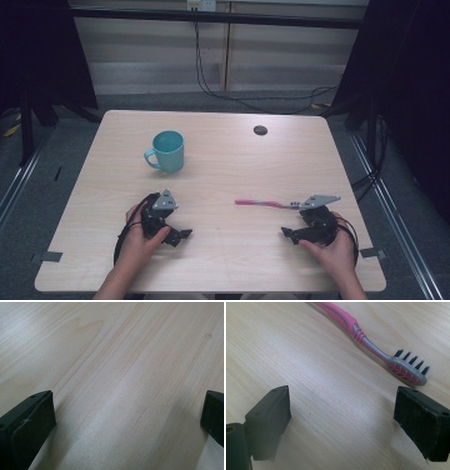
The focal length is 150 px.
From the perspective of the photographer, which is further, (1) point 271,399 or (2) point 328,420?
(2) point 328,420

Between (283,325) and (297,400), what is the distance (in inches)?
2.83

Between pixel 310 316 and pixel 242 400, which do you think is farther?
pixel 310 316

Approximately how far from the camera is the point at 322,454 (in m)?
0.10

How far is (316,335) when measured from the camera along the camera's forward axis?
131mm

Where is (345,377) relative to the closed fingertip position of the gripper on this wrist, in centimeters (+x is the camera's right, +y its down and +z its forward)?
(0.4, -1.3, 0.6)

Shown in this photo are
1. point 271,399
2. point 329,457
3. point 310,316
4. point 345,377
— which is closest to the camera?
point 271,399

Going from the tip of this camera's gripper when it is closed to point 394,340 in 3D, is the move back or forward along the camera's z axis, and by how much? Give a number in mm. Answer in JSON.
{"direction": "forward", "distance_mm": 21}

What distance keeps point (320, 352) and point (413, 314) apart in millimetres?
96

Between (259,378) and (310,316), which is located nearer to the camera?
(259,378)

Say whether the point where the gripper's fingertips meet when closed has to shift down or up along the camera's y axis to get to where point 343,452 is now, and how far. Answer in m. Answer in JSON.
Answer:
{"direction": "down", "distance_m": 0.037}

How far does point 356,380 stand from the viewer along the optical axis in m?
0.12

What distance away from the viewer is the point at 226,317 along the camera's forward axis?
13.4cm

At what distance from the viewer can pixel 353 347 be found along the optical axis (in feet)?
0.42

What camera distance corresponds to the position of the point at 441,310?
0.15 m

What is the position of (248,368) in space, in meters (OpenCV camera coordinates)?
(-0.071, -0.014, 0.117)

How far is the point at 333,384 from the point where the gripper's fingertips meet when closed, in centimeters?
1.0

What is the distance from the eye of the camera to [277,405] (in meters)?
0.07

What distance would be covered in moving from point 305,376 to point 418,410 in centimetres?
7.9

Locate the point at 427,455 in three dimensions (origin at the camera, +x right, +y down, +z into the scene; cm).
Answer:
(4.0, 3.1, 7.1)

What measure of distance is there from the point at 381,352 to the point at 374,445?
69 millimetres

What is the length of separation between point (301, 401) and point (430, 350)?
114 mm

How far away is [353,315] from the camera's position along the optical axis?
0.466ft

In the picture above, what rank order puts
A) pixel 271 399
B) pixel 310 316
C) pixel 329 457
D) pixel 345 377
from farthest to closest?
1. pixel 310 316
2. pixel 345 377
3. pixel 329 457
4. pixel 271 399

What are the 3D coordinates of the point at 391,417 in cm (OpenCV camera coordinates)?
(3.8, 2.3, 11.0)

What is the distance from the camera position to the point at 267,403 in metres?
0.07

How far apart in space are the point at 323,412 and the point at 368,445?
37mm
